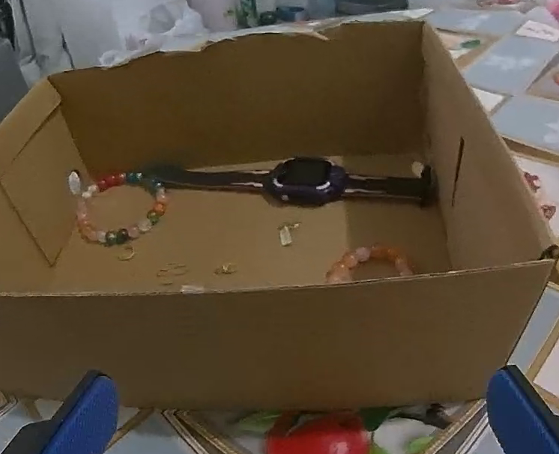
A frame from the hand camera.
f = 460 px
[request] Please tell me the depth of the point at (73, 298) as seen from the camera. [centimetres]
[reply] 15.0 cm
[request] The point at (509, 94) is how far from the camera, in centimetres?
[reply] 39.8 cm
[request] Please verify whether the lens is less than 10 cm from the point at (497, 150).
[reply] No
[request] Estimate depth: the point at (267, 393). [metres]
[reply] 0.202 m
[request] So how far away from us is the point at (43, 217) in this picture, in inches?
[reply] 12.5 in
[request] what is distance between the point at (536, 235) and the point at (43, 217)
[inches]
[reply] 12.6 in
